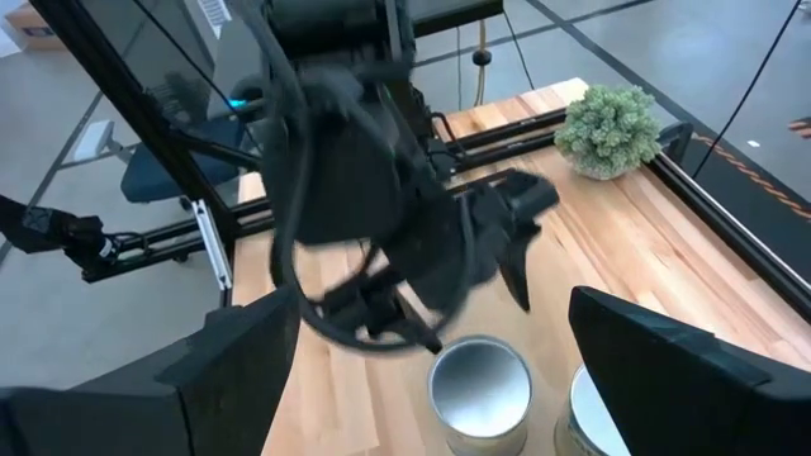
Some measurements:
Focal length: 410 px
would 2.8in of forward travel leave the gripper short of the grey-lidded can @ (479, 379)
yes

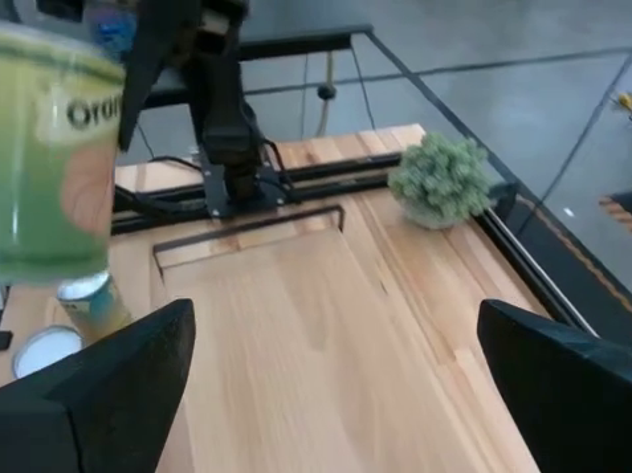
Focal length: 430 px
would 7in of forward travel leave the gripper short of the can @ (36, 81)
no

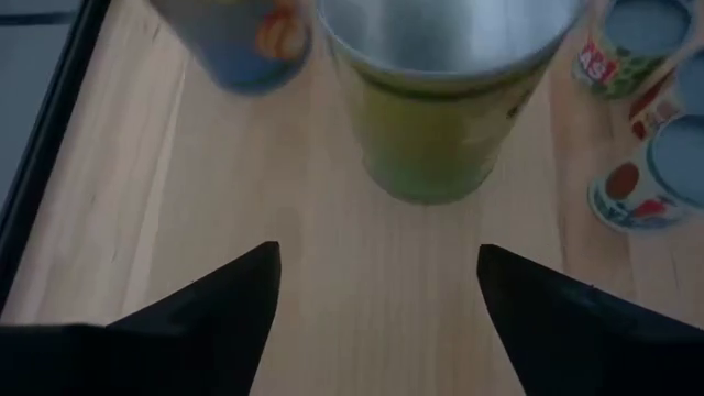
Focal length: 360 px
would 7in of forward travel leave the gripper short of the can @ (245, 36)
no

